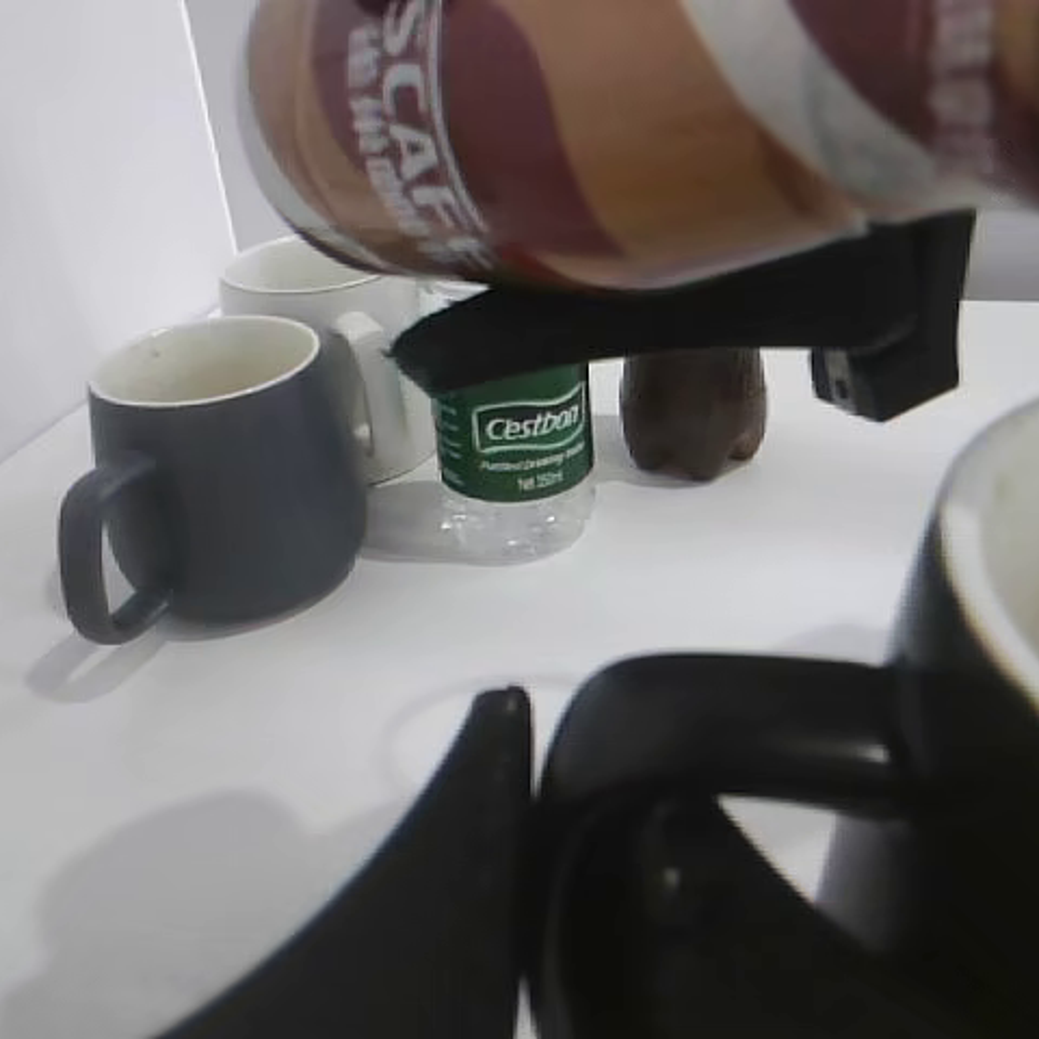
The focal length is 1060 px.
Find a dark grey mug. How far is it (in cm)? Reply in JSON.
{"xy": [221, 488], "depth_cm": 34.1}
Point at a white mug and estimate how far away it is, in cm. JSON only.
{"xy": [360, 312], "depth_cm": 41.2}
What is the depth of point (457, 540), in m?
0.40
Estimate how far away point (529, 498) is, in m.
0.38
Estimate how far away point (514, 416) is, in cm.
36.2
